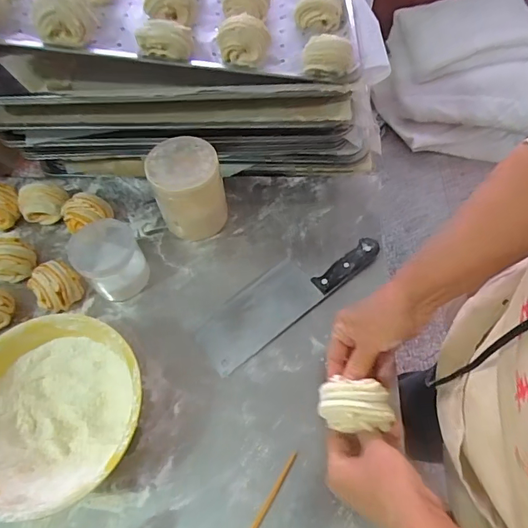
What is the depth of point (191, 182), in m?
0.586
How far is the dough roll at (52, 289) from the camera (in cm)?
60.9
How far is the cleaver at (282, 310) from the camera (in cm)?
60.1
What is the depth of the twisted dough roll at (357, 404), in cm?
43.2
